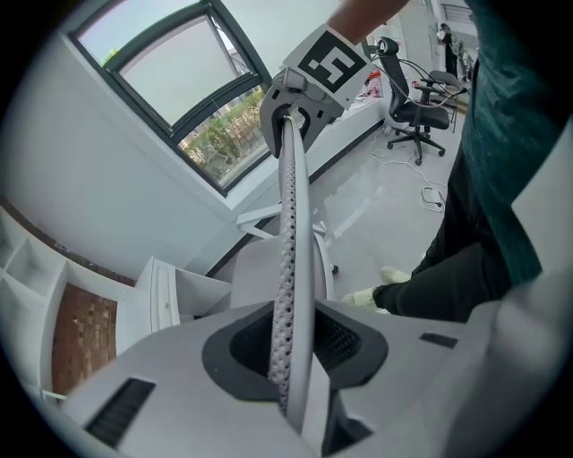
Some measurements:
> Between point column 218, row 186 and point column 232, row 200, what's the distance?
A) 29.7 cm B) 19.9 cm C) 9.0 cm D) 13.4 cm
B
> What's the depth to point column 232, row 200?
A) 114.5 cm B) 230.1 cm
A
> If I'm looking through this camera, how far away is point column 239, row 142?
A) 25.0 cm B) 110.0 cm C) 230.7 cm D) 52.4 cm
B
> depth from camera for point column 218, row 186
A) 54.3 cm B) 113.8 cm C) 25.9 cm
B
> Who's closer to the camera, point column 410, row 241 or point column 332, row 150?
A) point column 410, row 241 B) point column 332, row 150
A
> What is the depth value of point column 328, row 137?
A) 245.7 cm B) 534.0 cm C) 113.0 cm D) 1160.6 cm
C
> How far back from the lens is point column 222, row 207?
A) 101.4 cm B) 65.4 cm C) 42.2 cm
A
